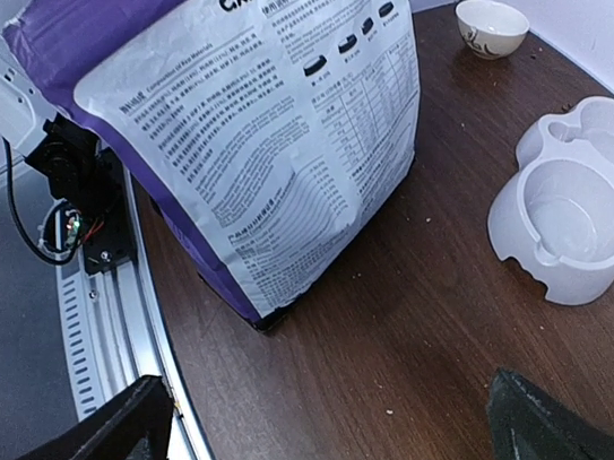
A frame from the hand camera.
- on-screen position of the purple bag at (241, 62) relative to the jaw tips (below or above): above
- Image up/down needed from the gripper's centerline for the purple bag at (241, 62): up
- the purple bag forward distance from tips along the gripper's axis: 153 mm
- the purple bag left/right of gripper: left
